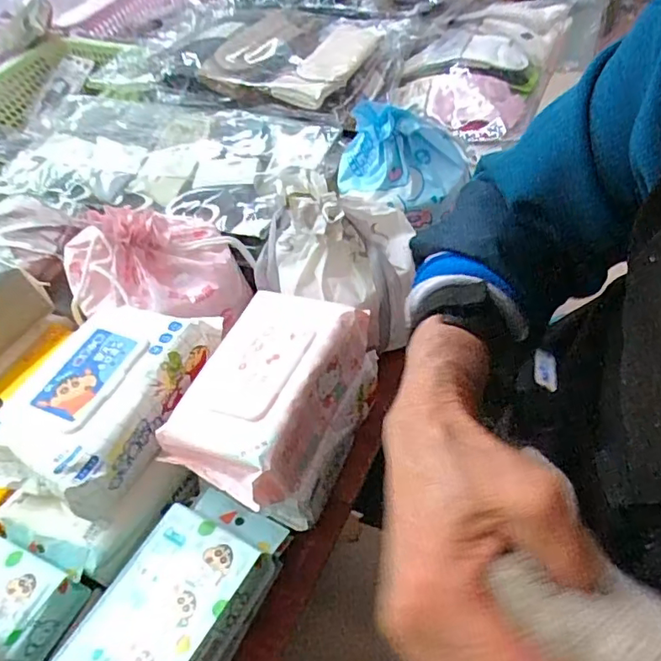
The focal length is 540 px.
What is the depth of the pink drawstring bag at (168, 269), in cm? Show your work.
Opposite edges: (63, 269), (249, 285)
Physical size: about 20.0 cm
Size in the image = sqrt((249 - 63)^2 + (285 - 269)^2) = 187 px
Depth = focal length * physical size / size in the image = 540 * 20.0 / 187 = 57.8 cm
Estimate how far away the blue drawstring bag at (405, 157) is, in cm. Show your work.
Opposite edges: (352, 115), (472, 170)
Physical size: about 15.0 cm
Size in the image = sqrt((472 - 352)^2 + (170 - 115)^2) = 132 px
Depth = focal length * physical size / size in the image = 540 * 15.0 / 132 = 61.4 cm
